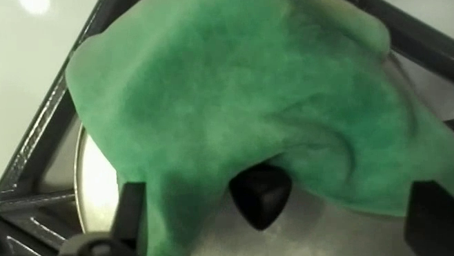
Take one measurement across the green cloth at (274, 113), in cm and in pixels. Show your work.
Physical size ~ 11.9 cm
Edge pixels: (119, 184), (394, 59)
Apparent size = sqrt((394 - 119)**2 + (184 - 59)**2) = 302 px
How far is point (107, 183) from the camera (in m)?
0.23
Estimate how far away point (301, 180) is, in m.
0.19
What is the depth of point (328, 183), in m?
0.19
